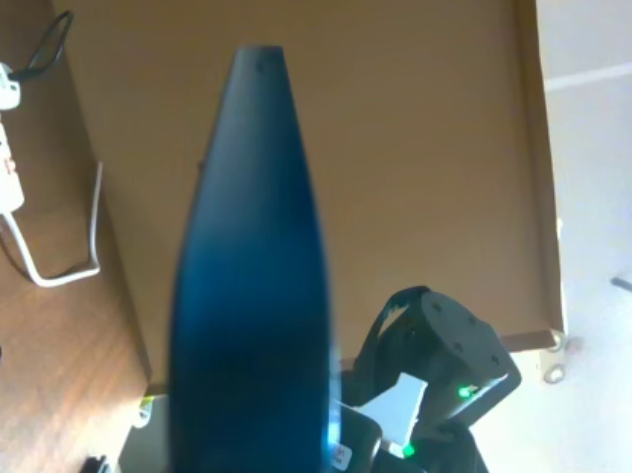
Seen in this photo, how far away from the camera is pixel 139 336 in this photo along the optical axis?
0.908m

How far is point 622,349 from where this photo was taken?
2.801 m

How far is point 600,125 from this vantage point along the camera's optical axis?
2.640 metres

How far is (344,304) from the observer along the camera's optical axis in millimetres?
895

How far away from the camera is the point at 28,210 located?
0.575m

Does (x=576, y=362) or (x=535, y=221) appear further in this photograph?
(x=576, y=362)

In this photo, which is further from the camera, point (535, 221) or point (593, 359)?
point (593, 359)

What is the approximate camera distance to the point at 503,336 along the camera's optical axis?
35.34 inches

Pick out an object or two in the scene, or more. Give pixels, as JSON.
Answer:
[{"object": "phone", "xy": [258, 282]}]

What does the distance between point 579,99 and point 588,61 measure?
223 mm

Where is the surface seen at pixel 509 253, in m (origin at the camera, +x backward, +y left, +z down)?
(-0.880, -0.324, 0.030)

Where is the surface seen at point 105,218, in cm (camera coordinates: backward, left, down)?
(-85.4, 37.9, -3.3)

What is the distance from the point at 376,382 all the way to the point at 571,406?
9.938 feet

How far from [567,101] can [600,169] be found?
0.392 metres

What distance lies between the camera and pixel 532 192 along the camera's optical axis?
868mm

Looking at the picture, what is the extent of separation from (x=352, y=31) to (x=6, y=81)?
555mm

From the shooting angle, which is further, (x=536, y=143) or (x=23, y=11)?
(x=536, y=143)

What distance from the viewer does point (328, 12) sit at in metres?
0.838
